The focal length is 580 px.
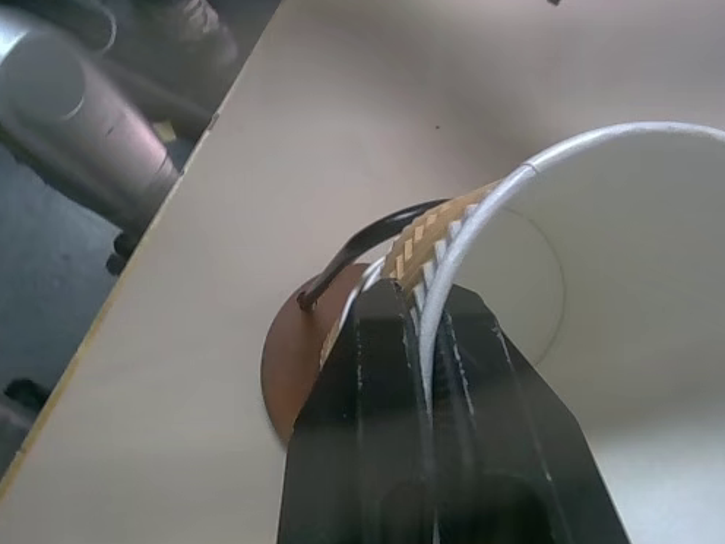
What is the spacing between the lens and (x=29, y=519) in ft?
0.785

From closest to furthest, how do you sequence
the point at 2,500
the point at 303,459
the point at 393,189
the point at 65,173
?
the point at 303,459
the point at 2,500
the point at 393,189
the point at 65,173

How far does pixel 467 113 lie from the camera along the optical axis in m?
0.337

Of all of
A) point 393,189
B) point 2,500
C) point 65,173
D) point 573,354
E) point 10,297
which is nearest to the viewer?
point 573,354

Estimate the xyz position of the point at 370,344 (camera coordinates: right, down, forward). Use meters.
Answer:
(0.001, 0.009, 0.070)

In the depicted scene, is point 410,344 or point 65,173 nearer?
point 410,344

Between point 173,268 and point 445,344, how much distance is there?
22.8 centimetres

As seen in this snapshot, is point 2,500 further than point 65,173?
No

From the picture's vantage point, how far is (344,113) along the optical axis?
31.6 cm

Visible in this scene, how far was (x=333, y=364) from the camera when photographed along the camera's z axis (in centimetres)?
6.9

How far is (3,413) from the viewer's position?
1.466ft

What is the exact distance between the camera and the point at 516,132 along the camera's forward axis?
1.122 ft

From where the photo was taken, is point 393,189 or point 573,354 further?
point 393,189

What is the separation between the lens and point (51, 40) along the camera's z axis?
1.135 feet

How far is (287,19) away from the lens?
318 millimetres

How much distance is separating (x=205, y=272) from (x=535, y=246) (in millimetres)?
185

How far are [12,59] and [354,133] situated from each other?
0.210 metres

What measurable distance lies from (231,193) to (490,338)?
0.239 m

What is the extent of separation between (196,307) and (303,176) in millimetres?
87

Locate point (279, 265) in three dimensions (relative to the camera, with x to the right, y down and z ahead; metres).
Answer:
(-0.041, -0.003, 0.289)

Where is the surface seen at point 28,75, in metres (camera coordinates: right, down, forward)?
(-0.204, -0.120, 0.340)

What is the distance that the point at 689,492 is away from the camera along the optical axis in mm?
100

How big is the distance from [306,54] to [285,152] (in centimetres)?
6.1
